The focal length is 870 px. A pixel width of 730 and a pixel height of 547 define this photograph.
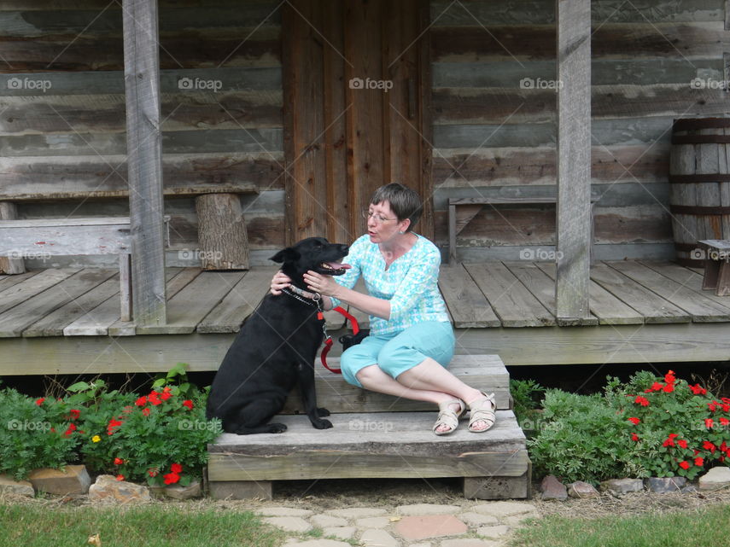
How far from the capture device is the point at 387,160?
7718mm

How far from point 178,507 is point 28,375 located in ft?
8.43

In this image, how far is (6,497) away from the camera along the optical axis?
4439 mm

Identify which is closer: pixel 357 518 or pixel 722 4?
pixel 357 518

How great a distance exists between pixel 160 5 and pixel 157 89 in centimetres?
261

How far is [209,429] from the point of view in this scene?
4.55 meters

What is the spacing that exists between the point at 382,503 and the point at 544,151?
4.19 m

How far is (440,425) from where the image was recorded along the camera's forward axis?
181 inches

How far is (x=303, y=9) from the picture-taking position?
751cm

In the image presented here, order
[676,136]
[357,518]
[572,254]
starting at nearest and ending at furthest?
[357,518]
[572,254]
[676,136]

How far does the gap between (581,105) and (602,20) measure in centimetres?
267

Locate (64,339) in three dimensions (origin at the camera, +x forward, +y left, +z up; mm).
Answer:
(5633, 1954, -427)

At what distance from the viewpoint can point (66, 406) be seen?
15.9 ft

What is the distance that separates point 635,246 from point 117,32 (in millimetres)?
4973

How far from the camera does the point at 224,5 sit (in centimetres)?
750

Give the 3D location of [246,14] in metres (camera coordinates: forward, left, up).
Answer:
(7.50, 1.03, 2.24)

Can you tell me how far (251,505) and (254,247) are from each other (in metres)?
3.70

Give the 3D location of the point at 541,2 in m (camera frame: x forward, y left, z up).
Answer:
(7.53, -1.52, 2.34)

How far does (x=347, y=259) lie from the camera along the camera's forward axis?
4.91 m

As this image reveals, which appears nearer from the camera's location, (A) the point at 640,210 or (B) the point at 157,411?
(B) the point at 157,411

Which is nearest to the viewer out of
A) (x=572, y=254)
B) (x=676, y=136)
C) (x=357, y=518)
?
(x=357, y=518)

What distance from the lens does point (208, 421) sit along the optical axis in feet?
15.4

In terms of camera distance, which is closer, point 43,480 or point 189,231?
point 43,480
